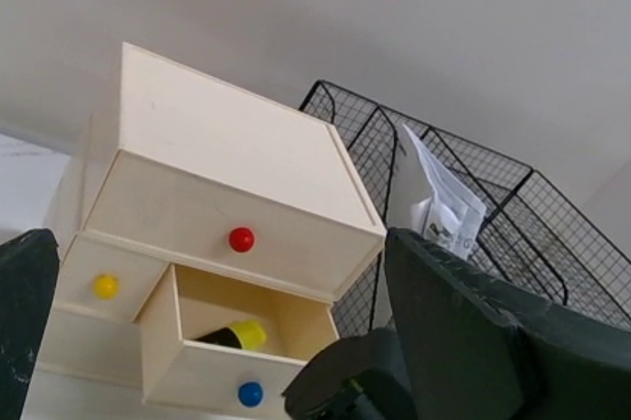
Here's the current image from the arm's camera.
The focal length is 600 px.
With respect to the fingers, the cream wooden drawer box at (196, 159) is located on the left.
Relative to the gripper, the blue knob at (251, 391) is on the right.
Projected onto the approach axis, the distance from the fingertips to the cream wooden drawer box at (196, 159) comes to 20 cm.
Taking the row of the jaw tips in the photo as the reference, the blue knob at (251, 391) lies below it.
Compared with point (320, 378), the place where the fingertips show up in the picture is higher.
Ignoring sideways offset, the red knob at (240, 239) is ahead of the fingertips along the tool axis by 16 cm.
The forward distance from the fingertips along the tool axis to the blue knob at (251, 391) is 7 cm.
